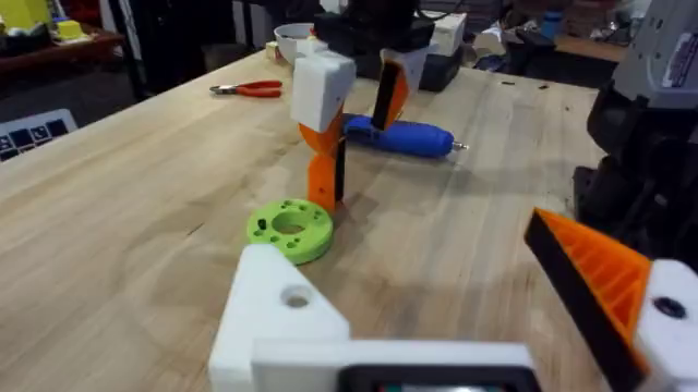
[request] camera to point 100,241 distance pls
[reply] approximately 40.9 cm
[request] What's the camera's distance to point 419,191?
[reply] approximately 50.4 cm
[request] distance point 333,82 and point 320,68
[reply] approximately 1.5 cm
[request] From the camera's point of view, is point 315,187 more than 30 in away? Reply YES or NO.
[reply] NO
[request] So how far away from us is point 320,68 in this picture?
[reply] approximately 30.5 cm
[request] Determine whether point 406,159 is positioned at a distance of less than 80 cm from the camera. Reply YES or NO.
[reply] YES
